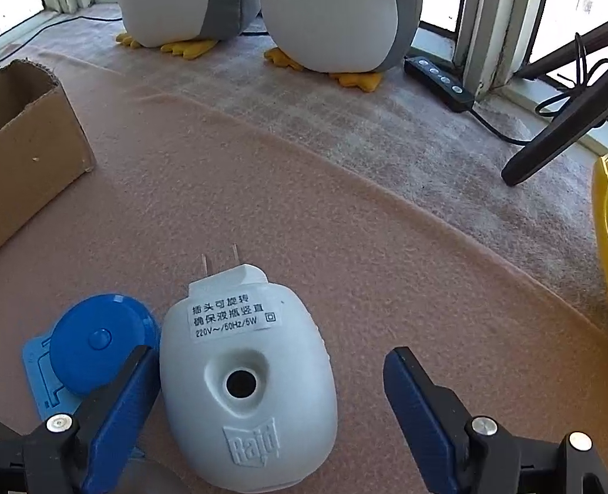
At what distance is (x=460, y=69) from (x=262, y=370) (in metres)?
0.30

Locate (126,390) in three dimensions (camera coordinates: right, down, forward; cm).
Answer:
(-4.7, 3.8, 8.3)

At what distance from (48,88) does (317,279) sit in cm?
21.6

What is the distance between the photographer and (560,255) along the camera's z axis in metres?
0.17

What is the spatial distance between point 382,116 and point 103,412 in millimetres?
237

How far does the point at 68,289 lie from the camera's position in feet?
0.52

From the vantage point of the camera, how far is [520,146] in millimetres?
223

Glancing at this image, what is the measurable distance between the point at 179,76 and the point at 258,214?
0.604 feet

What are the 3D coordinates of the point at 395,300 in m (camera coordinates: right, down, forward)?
(0.041, 0.023, 0.157)

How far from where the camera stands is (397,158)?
0.697ft

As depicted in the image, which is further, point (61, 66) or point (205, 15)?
point (61, 66)

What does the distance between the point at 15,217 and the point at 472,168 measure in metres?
0.29

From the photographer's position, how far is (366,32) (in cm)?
22.2

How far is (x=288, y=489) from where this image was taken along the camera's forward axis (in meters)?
0.11

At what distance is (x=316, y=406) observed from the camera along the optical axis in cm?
9.1

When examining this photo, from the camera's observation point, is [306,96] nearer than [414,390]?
No

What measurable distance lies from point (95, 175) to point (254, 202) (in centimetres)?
11.2

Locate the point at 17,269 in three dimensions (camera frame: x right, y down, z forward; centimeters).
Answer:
(-16.6, 1.3, 16.3)

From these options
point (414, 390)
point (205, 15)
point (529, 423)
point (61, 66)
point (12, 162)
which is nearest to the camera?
point (414, 390)

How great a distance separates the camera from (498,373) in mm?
136

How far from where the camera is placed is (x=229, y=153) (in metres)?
0.21

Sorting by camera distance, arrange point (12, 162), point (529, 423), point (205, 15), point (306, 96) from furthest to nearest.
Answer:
point (205, 15) → point (306, 96) → point (12, 162) → point (529, 423)

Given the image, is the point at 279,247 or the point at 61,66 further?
the point at 61,66
